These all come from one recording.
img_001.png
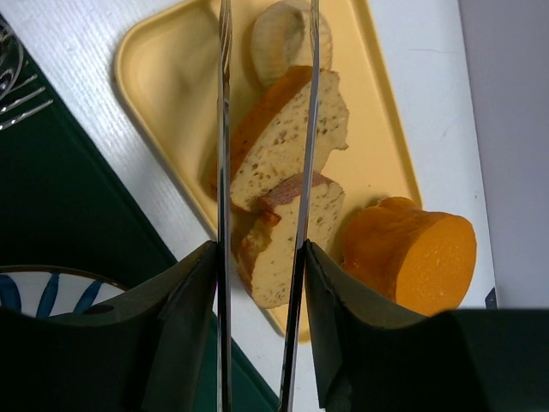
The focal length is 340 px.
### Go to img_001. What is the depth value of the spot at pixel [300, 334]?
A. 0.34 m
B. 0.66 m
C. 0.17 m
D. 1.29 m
A

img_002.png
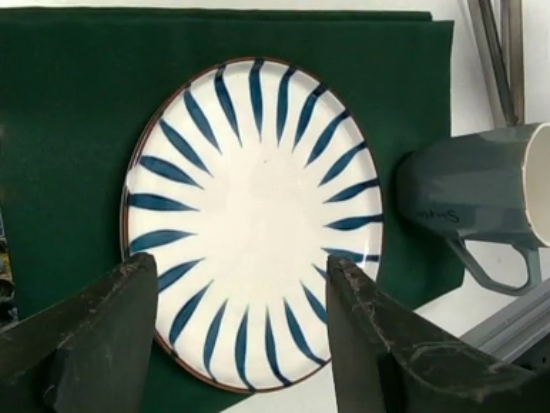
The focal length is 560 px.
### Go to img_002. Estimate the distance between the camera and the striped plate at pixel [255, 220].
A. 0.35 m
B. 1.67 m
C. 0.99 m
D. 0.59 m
A

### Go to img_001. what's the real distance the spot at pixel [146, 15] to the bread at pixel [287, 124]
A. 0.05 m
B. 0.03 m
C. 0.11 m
C

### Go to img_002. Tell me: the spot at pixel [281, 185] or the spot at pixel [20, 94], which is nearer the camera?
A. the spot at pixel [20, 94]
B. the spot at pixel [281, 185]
A

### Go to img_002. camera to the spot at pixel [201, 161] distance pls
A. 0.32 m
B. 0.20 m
A

